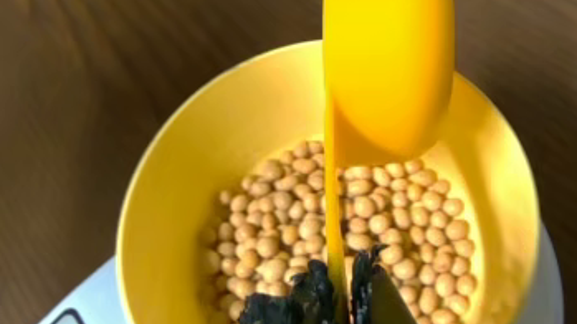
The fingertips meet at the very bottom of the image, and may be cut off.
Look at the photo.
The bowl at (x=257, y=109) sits 108 mm from the gripper's fingertips.
